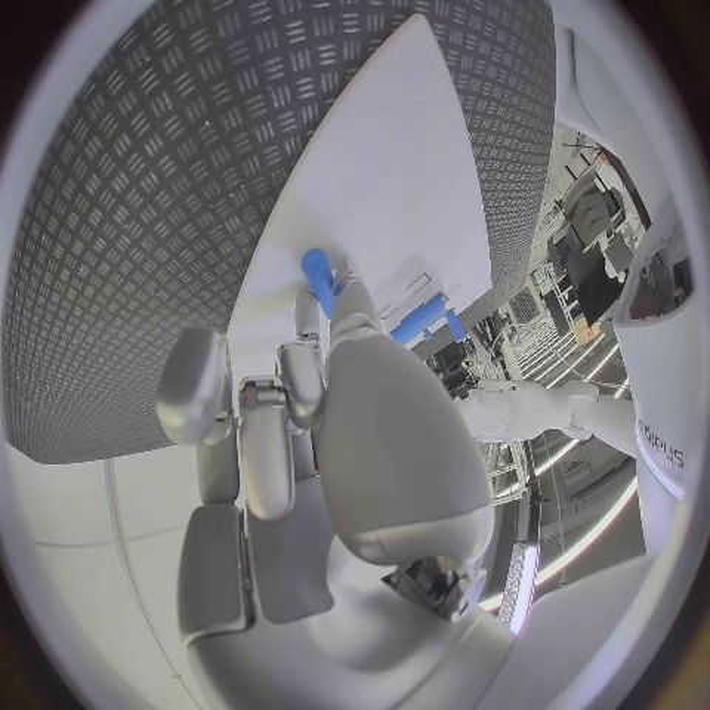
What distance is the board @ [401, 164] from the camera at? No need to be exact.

8 centimetres.

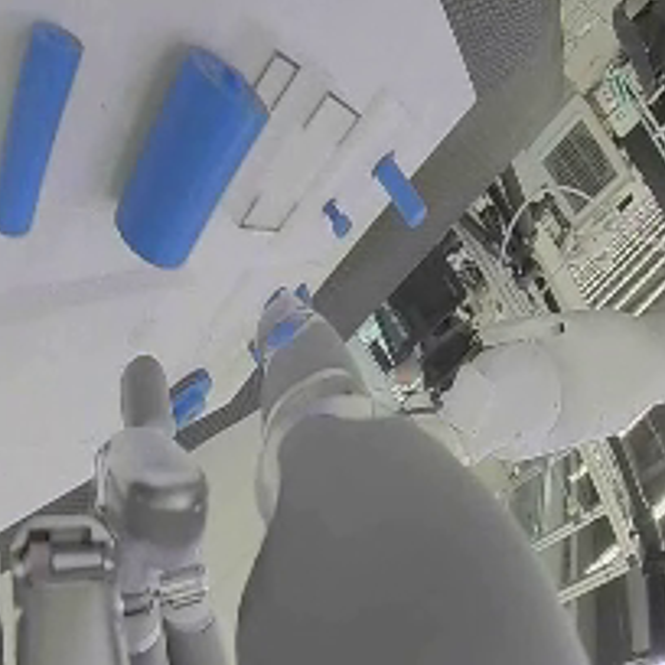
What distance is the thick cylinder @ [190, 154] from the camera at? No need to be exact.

14 centimetres.

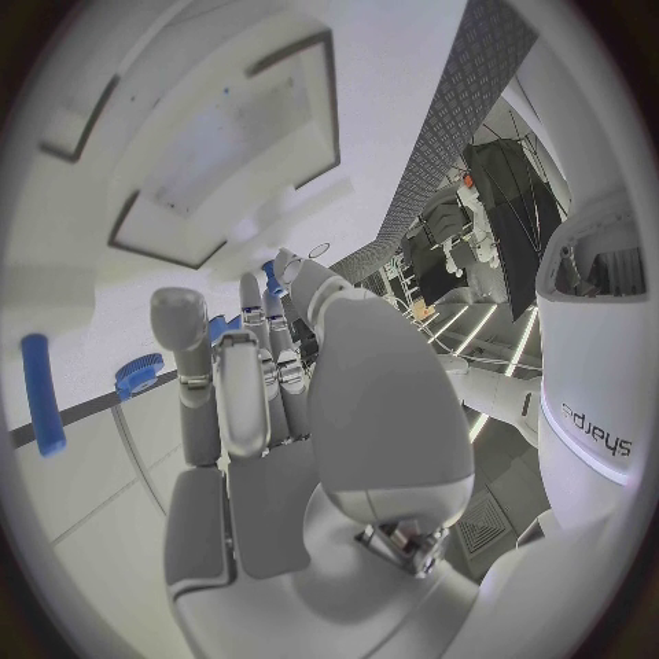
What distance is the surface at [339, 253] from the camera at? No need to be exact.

23 centimetres.

